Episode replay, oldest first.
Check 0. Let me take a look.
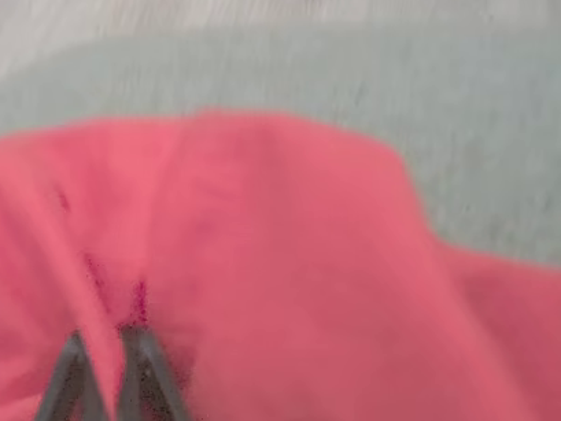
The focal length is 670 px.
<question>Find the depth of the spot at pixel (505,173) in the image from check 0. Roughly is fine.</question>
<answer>22 centimeters</answer>
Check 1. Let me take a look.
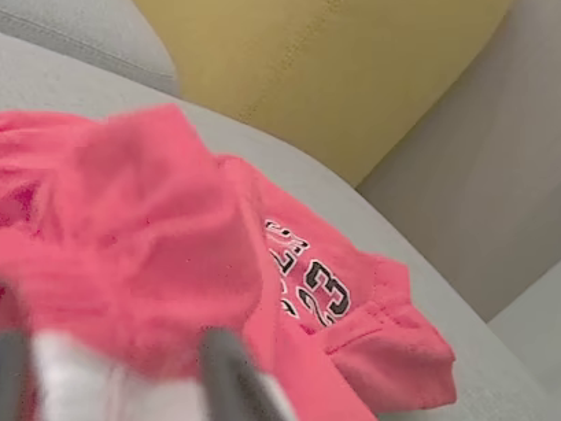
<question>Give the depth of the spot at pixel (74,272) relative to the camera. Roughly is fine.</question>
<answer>13 centimeters</answer>
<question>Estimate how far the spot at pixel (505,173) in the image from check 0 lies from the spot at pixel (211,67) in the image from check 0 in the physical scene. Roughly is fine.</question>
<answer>11 centimeters</answer>
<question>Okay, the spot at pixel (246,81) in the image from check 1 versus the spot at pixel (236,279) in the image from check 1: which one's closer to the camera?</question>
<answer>The spot at pixel (236,279) in the image from check 1</answer>
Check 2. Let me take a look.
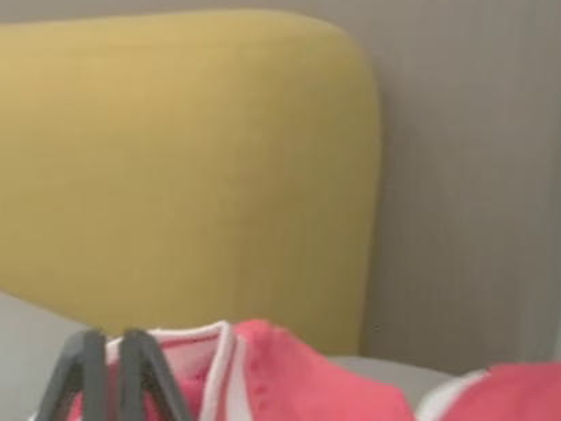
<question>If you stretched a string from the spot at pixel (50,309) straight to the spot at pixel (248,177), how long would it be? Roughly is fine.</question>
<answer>35 centimeters</answer>
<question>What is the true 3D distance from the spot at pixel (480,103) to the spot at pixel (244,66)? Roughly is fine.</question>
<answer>31 centimeters</answer>
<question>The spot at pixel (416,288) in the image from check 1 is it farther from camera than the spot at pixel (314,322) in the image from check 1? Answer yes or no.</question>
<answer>Yes</answer>
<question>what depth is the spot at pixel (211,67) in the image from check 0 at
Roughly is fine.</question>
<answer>26 centimeters</answer>
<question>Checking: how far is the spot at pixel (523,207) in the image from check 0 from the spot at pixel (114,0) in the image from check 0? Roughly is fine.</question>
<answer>84 centimeters</answer>
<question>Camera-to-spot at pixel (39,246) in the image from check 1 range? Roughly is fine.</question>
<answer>14 centimeters</answer>
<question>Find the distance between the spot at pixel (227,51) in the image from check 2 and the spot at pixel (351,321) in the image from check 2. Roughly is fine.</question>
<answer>40 centimeters</answer>
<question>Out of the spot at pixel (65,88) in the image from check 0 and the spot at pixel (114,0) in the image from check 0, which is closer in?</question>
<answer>The spot at pixel (65,88) in the image from check 0</answer>
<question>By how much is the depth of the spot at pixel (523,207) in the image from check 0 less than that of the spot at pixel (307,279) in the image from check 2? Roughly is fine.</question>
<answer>57 centimeters</answer>
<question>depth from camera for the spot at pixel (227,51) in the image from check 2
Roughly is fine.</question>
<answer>70 centimeters</answer>
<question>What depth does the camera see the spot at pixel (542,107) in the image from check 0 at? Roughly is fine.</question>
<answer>24 centimeters</answer>
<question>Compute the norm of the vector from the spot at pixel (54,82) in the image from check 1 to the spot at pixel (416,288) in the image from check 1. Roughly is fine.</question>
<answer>32 centimeters</answer>
